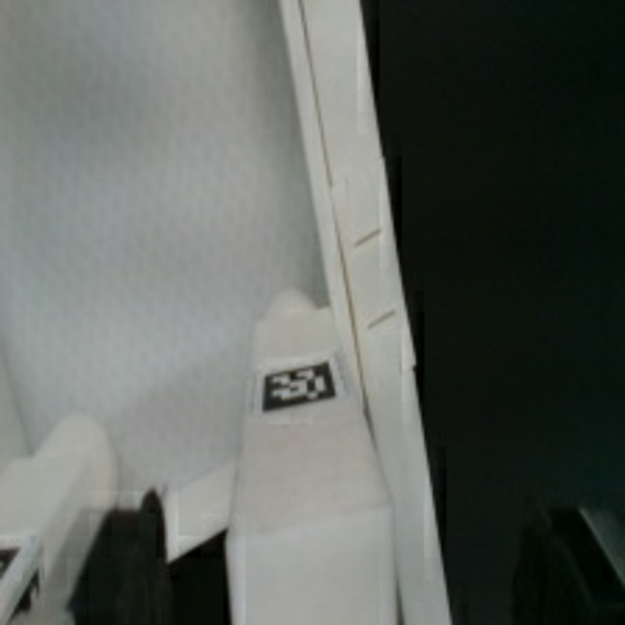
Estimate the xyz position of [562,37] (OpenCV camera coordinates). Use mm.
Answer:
(111, -68, 199)

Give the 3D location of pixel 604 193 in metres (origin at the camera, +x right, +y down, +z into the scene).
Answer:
(0.137, -0.030, 0.210)

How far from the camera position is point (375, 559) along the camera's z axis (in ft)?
0.273

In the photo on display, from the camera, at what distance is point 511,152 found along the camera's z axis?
204 millimetres

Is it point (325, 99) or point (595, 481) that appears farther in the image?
point (595, 481)

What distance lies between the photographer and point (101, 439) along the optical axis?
0.198 meters

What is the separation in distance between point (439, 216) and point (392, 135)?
0.031 m

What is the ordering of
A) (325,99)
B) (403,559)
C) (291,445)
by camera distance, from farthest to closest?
(403,559), (325,99), (291,445)

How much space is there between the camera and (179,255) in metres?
0.196

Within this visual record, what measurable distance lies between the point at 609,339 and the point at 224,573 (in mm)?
202

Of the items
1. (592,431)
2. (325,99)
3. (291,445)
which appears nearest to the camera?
(291,445)

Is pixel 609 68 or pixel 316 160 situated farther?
pixel 609 68

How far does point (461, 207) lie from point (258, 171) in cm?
9.4

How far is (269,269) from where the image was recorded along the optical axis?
20.0 cm

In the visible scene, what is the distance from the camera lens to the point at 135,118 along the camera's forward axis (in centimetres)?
18.7

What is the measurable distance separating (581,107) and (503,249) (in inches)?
1.97

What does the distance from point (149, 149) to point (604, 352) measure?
0.733 ft

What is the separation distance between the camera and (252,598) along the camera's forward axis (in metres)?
0.082

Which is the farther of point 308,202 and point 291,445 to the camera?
point 308,202

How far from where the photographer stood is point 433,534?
0.192m

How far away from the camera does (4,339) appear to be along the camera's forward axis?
0.194m

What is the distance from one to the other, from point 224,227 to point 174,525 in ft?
0.252

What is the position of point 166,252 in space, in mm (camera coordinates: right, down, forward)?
(-67, -14, 196)
